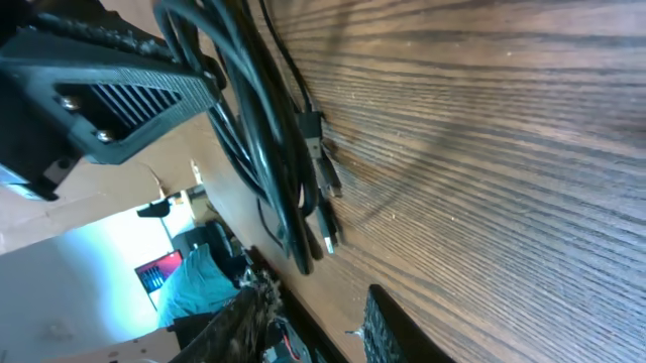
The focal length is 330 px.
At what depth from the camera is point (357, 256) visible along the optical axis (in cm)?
23.6

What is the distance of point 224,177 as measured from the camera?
57.7cm

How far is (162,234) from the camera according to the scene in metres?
3.33

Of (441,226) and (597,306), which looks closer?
(597,306)

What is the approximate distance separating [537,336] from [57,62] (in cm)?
21.4

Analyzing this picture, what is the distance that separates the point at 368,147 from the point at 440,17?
7.7cm

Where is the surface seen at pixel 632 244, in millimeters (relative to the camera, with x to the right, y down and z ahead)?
(86, 18, 90)

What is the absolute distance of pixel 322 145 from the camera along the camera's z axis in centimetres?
21.5

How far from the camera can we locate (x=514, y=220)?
11.8 centimetres

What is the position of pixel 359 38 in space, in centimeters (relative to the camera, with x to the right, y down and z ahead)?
(1.9, -6.6, 15.3)

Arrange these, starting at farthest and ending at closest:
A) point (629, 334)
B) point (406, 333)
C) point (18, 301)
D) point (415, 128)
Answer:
point (18, 301) > point (415, 128) > point (629, 334) > point (406, 333)

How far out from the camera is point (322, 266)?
0.31 metres

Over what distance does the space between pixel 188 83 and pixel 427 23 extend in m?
0.10

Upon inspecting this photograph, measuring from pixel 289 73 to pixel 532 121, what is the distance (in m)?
0.16

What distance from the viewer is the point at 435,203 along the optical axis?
14.9cm

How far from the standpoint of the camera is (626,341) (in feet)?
0.33

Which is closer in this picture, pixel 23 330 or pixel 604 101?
pixel 604 101
